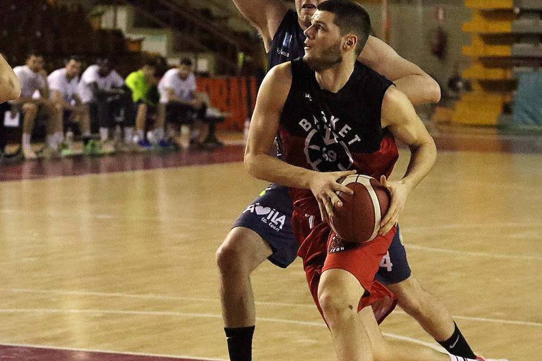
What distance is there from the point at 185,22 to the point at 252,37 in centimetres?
155

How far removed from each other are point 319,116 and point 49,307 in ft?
19.0

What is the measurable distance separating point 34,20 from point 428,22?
12723mm

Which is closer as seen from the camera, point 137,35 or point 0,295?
point 0,295

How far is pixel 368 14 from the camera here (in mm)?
7559

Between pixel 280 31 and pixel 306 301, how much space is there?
15.9ft

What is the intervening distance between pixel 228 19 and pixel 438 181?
26.3m

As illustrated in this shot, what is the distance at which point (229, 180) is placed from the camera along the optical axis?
2798 cm

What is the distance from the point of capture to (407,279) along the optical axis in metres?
8.66

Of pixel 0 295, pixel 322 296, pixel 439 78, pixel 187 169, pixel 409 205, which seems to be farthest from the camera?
pixel 439 78

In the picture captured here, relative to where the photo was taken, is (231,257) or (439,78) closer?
(231,257)

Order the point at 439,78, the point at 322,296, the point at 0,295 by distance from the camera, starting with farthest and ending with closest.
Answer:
the point at 439,78, the point at 0,295, the point at 322,296

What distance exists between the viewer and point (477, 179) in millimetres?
28514

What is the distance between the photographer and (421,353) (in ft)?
27.8

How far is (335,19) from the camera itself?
7.66 meters

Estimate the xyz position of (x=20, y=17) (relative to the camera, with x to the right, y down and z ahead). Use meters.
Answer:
(-4.81, -3.14, 44.20)

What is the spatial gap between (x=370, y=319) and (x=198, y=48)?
43.1m

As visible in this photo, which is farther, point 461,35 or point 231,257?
point 461,35

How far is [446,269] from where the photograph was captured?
52.7 ft

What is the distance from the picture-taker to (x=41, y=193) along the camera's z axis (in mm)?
24955

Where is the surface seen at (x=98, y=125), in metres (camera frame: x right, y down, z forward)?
(-2.65, -0.85, 35.31)

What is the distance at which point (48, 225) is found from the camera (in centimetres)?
2019

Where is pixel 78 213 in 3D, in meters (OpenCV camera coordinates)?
(-1.83, 0.31, 21.86)
